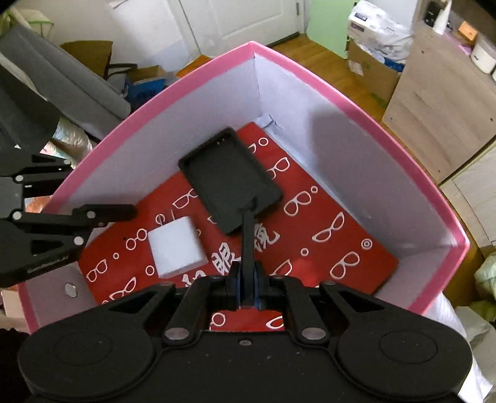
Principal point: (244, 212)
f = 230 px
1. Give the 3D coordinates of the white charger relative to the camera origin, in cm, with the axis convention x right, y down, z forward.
[-5.8, 2.8, 19.0]
